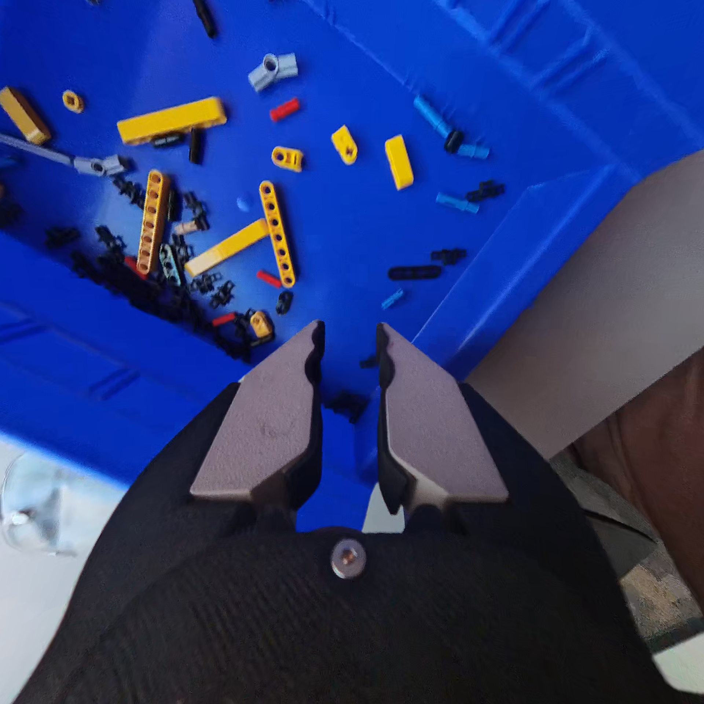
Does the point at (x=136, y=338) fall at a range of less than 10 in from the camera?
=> yep
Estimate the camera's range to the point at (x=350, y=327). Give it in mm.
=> About 196 mm.
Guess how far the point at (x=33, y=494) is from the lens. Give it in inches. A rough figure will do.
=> 9 in, roughly.
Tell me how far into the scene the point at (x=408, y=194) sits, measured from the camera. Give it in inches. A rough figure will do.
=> About 7 in from the camera.
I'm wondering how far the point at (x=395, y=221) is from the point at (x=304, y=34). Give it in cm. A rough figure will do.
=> It's about 10 cm.
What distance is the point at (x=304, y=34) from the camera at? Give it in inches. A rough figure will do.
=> Somewhere near 6 in.
